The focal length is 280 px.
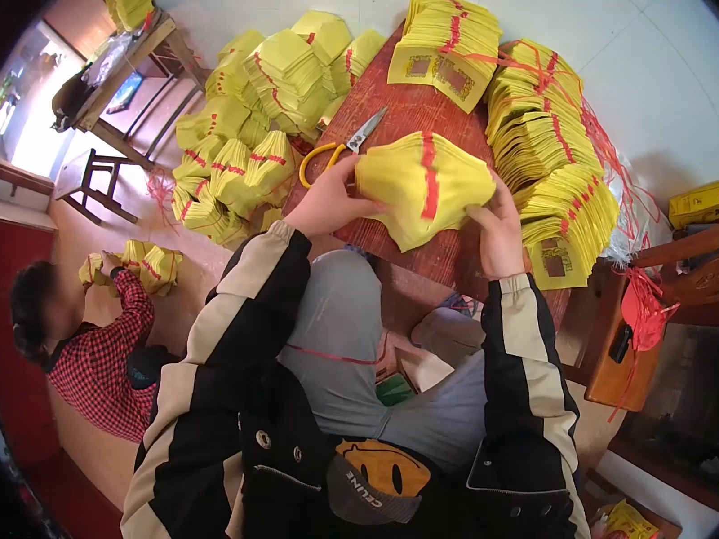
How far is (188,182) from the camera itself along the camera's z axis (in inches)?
27.57

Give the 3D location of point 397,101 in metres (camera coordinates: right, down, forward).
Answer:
(0.072, -0.346, 0.487)

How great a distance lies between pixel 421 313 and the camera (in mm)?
919

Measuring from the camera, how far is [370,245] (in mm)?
478

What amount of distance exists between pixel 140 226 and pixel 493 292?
1.345 meters

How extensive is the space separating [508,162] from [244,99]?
33.76 inches

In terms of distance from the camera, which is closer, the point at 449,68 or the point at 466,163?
the point at 466,163

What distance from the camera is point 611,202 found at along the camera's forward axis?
0.353 metres

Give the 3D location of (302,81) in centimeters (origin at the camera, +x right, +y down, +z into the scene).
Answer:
(-17.1, -53.1, 63.3)

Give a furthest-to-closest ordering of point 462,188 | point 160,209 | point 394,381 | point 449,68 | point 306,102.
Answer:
point 160,209
point 306,102
point 394,381
point 449,68
point 462,188

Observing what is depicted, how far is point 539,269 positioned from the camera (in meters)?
0.452

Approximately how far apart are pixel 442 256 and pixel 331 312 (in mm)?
226

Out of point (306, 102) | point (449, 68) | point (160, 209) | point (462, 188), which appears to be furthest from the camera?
point (160, 209)

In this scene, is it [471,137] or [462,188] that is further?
[471,137]

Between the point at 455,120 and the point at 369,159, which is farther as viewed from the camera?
the point at 455,120

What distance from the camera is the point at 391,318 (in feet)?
3.036

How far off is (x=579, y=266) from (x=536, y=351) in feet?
0.596

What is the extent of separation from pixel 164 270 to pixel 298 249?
81.1 cm

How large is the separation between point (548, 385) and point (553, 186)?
0.305m

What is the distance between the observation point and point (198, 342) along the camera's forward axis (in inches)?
11.10

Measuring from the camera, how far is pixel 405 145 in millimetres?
357

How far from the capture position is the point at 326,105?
813 mm

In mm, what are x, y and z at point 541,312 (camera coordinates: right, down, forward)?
(246, 59, 311)
